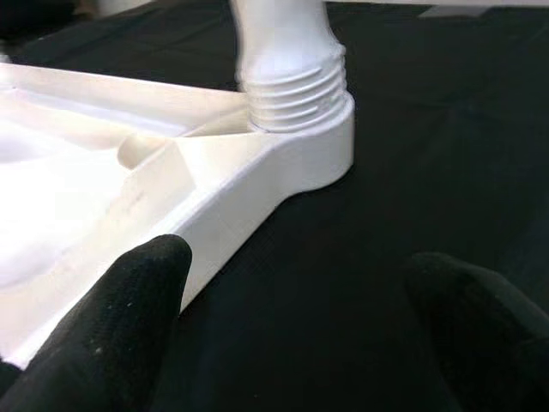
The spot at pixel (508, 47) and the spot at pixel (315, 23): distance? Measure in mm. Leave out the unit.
263

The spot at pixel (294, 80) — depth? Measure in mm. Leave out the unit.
166

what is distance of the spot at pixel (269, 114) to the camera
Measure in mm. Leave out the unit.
178

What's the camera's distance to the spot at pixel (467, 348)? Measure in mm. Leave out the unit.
75

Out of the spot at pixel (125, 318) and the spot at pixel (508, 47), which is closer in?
spot at pixel (125, 318)

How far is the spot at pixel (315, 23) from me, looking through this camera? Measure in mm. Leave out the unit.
163

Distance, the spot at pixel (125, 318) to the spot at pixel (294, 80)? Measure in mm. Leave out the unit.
134

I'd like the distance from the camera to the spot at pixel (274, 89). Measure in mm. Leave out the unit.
170

